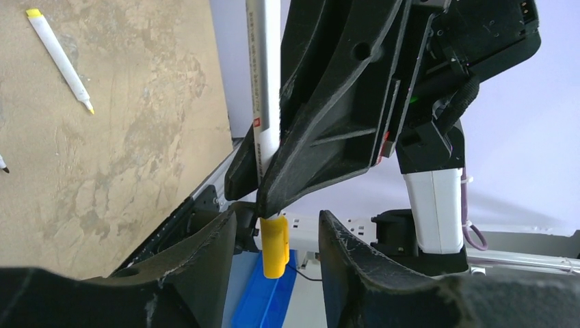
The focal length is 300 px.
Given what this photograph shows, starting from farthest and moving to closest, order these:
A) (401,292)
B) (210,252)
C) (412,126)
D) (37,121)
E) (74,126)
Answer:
(74,126), (37,121), (412,126), (210,252), (401,292)

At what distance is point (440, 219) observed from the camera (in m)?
0.35

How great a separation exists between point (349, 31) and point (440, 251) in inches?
13.99

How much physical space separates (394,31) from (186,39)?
48.5 centimetres

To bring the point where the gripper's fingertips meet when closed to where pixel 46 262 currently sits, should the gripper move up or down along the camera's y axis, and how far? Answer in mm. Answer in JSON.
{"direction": "down", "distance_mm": 78}

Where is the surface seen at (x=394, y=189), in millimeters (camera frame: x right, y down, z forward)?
(267, 59, 779)

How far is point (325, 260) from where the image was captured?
0.11 metres

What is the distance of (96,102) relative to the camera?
356 millimetres

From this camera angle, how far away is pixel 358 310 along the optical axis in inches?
2.53

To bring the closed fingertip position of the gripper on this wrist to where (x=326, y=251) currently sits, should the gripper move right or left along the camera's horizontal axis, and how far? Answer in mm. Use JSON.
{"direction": "right", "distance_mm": 20}

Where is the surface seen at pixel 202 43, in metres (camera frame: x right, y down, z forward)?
(-0.180, -0.243, 0.574)

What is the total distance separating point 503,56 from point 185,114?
0.48 meters

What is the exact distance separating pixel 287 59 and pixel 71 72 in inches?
11.77

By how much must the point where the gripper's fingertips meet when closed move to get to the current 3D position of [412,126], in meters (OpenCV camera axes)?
(0.105, -0.058, 0.094)

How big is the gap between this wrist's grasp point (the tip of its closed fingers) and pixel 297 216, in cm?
34.3

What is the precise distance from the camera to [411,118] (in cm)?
24.4

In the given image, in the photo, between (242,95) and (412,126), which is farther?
(242,95)

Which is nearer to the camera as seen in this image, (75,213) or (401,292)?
(401,292)

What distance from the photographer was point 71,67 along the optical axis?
1.023 feet

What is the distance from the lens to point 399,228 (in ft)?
1.43

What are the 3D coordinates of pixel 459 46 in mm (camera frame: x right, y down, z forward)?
(114, -83, 201)

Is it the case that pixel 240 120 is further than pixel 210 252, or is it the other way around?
pixel 240 120

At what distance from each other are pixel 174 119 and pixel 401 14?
451mm

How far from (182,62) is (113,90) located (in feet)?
0.55

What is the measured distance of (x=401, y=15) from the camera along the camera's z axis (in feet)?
0.44

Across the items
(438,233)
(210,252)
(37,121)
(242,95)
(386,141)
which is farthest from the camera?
(242,95)

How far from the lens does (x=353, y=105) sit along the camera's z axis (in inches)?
6.04
